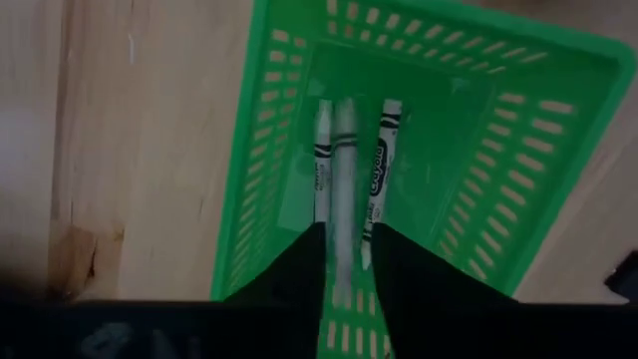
Query: Left or right of the gripper: the green tray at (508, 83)? Format: JSON
Result: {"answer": "right"}
Query: How far must you still advance to be level with the green tray? Give it in cm. Roughly is fine. Format: JSON
Result: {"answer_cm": 5}
Query: What's the end-effector-frame vertical offset between the gripper's line and the green tray? Give it in cm. Roughly is fine. Format: JSON Count down as positive.
Result: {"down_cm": -5}
